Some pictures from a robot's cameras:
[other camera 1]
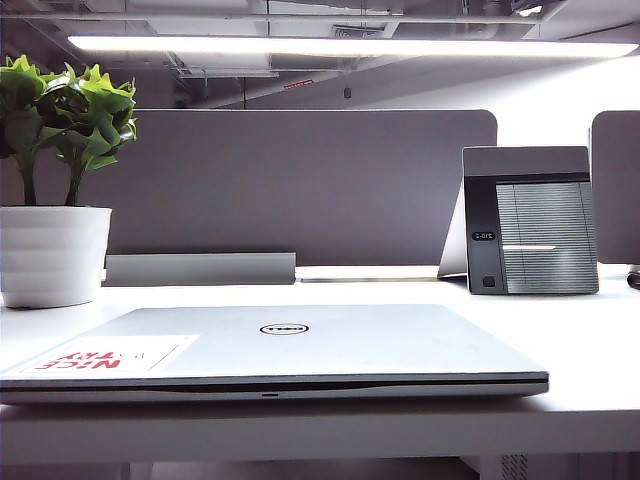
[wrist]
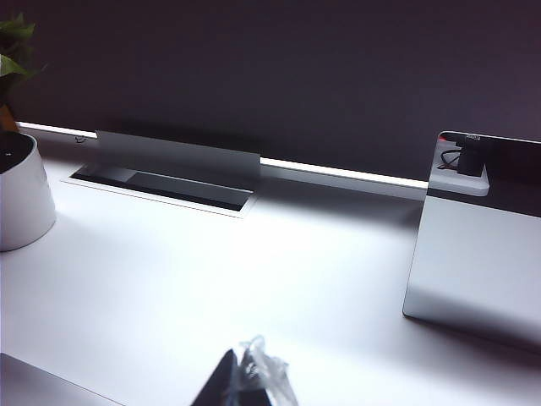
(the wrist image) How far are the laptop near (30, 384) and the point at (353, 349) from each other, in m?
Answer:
~0.359m
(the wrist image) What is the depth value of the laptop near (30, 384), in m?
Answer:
About 0.418m.
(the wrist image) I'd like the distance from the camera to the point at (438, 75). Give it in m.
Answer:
The point at (438, 75) sits about 0.541m away.
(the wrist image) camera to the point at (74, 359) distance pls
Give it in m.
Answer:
It's roughly 0.453m from the lens.
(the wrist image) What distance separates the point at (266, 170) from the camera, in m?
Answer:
0.744m, roughly.
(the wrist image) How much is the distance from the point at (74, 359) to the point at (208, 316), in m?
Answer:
It's about 0.159m.
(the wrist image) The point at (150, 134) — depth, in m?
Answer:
0.806m, roughly.
